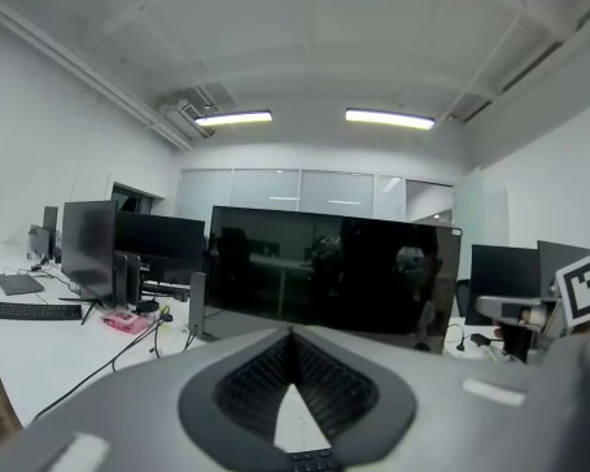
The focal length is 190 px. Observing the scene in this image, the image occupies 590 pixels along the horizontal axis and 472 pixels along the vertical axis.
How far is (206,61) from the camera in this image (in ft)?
6.699

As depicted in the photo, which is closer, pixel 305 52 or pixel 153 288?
pixel 153 288

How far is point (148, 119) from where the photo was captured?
7.304ft

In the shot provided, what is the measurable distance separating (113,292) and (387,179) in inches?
131.53

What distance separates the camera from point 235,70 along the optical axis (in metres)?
2.103

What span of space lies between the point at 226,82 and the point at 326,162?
210.4 centimetres

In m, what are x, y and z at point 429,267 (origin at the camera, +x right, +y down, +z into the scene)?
(0.307, 0.072, 0.399)

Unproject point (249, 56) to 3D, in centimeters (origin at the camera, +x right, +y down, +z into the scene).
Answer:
(-57.3, -242.2, 202.9)

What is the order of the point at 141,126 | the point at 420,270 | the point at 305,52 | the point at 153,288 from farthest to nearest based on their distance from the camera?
1. the point at 141,126
2. the point at 305,52
3. the point at 153,288
4. the point at 420,270

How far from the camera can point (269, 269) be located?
0.457 m

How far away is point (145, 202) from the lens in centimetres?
311.3

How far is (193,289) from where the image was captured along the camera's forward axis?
2.071 ft

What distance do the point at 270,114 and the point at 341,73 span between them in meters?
1.235

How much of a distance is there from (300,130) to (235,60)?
146.5cm

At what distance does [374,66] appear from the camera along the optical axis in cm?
190.2

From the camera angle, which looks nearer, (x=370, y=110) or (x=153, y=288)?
(x=153, y=288)

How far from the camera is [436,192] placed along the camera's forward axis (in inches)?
109.18

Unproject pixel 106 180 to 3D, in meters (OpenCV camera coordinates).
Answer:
(-2.672, -0.794, 2.045)

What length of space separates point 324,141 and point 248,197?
154.1 centimetres

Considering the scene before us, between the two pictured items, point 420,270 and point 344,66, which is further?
point 344,66

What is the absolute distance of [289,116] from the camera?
3054 mm

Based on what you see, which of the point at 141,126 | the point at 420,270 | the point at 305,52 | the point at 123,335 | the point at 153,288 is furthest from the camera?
the point at 141,126

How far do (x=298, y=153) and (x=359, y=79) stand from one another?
4.833ft
